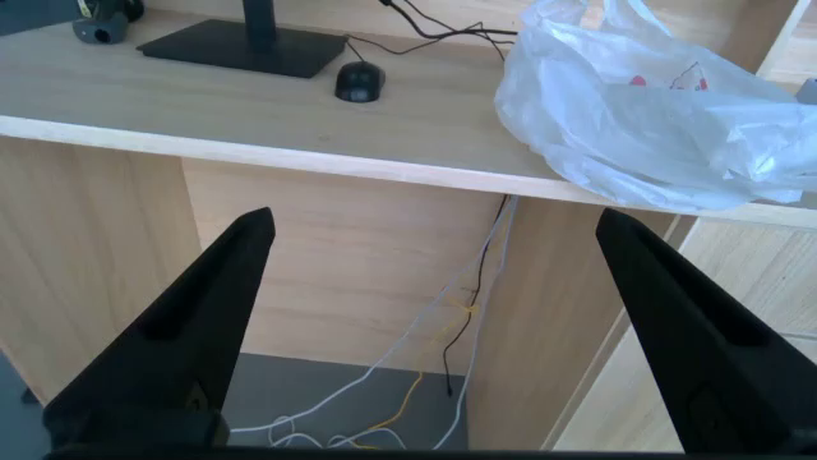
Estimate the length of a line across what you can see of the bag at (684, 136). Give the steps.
Physical size: about 25.4 cm
Edges: (517, 39), (796, 201)
Size in the image = sqrt((796 - 517)^2 + (201 - 39)^2) = 323 px
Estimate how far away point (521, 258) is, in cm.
80.1
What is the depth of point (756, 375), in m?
0.074
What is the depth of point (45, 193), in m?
0.598
